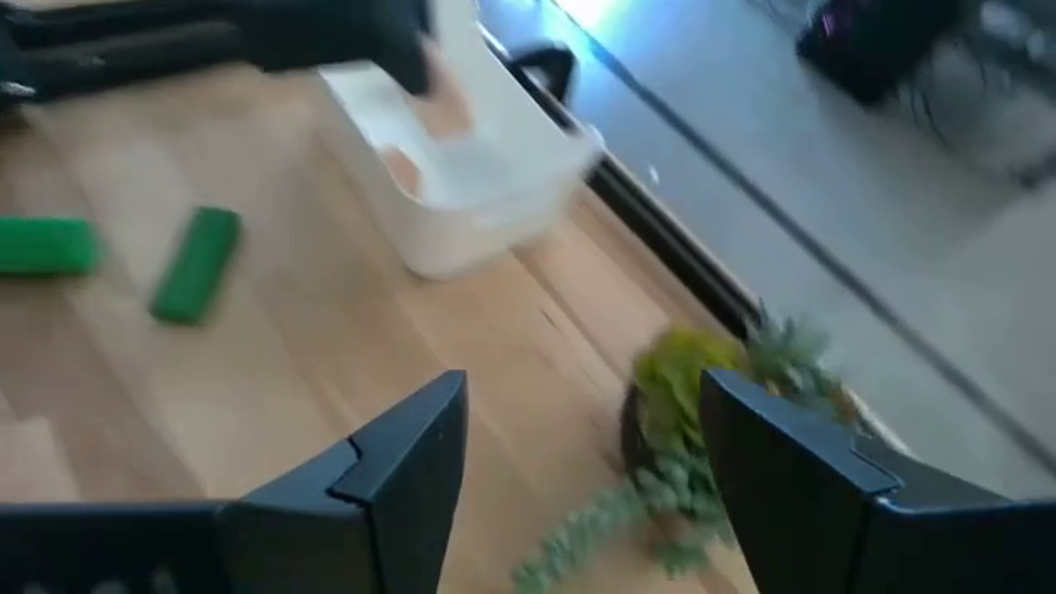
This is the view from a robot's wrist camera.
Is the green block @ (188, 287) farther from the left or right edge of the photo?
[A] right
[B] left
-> A
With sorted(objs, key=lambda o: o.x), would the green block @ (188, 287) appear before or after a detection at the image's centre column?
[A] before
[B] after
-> A
